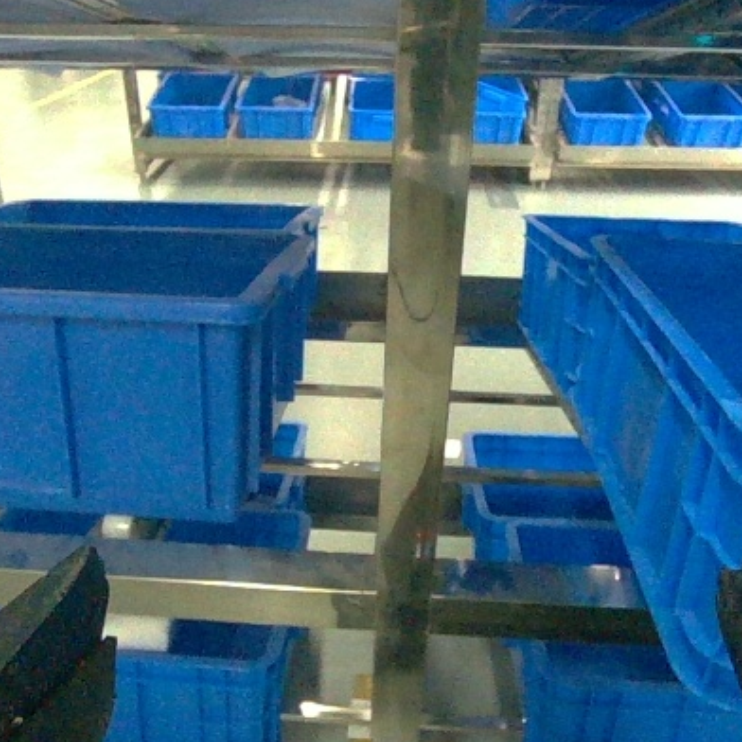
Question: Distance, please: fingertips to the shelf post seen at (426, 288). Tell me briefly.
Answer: From the fingertips, the distance to the shelf post seen at (426, 288) comes to 12.3 inches.

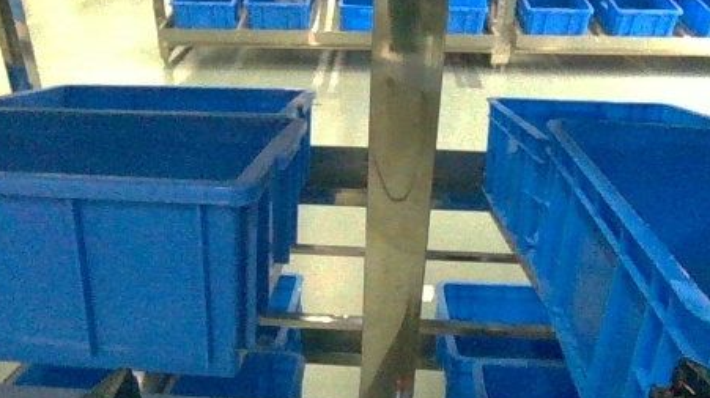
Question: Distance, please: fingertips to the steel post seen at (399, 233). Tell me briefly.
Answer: From the fingertips, the distance to the steel post seen at (399, 233) comes to 11.3 inches.

